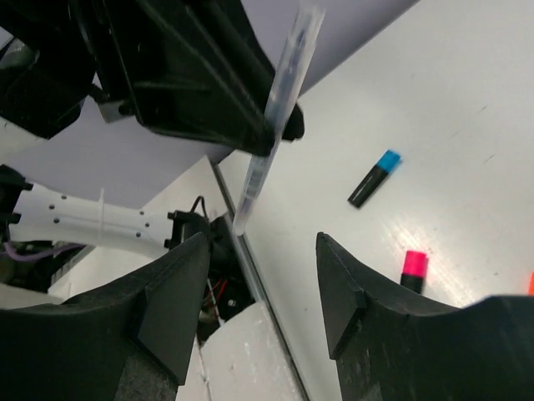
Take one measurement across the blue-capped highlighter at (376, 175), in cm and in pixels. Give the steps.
True size ≈ 10.4 cm
Endpoints: (352, 204), (396, 153)
Apparent size = sqrt((396 - 352)^2 + (204 - 153)^2) = 67 px
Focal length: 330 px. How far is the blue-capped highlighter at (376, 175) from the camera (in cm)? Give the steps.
Distance from the camera = focal length * true size / apparent size = 330 * 10.4 / 67 = 51.2 cm
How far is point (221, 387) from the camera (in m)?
0.500
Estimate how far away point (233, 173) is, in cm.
71.9
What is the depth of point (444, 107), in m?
0.520
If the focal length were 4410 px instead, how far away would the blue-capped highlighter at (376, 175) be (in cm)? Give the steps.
Distance from the camera = focal length * true size / apparent size = 4410 * 10.4 / 67 = 684.5 cm
